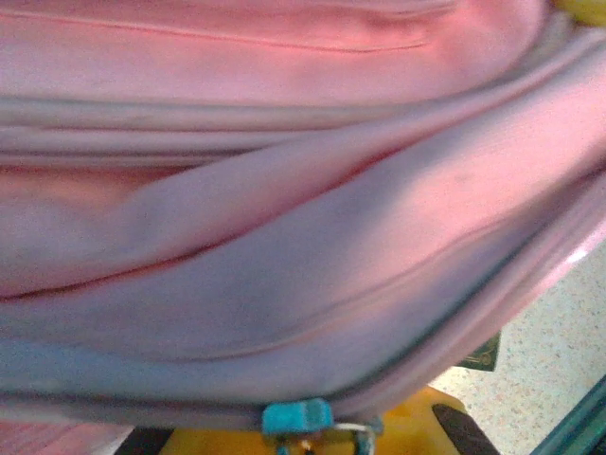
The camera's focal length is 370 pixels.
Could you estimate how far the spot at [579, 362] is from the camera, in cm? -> Around 37.4 centimeters.
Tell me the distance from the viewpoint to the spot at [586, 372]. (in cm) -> Around 37.9 centimeters.
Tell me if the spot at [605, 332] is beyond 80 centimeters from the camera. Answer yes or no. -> No.
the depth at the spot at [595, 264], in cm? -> Around 39.8 centimeters.
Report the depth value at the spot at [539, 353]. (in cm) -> Around 34.5 centimeters.
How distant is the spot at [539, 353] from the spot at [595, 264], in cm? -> Around 13.4 centimeters.
